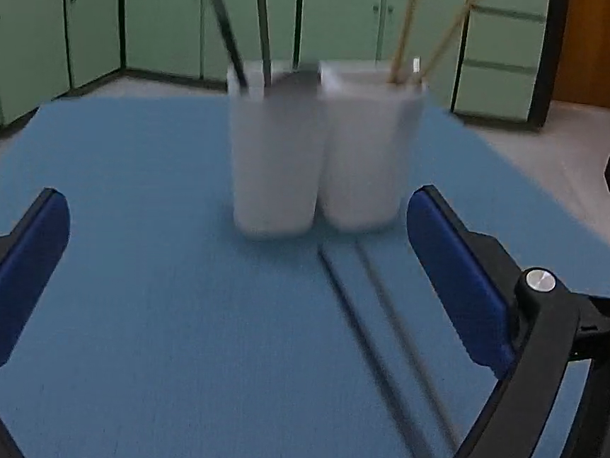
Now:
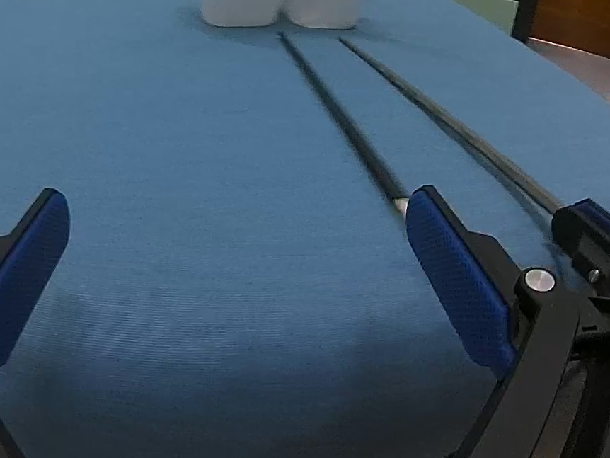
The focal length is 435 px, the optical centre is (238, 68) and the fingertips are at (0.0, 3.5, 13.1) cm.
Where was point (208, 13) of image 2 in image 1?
[241, 214]
